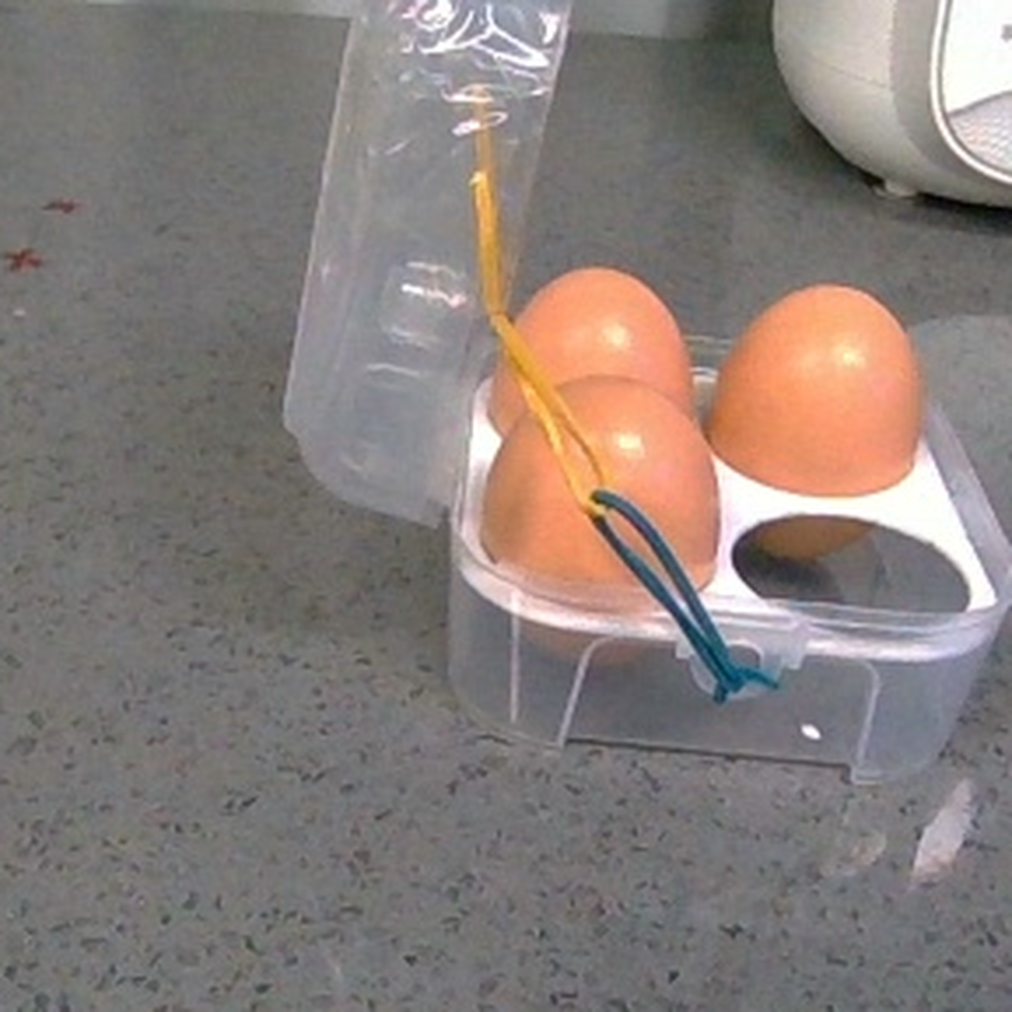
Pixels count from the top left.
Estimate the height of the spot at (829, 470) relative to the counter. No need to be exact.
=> 4cm
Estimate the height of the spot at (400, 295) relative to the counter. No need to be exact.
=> 8cm
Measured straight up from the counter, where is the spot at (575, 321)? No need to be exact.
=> 6cm
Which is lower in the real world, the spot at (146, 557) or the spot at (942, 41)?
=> the spot at (146, 557)
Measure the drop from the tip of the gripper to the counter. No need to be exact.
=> 10cm
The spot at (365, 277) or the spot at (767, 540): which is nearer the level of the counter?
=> the spot at (767, 540)
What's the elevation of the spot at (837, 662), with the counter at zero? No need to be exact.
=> 3cm
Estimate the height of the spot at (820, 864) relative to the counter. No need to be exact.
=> 0cm
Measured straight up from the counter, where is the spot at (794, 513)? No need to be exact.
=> 3cm
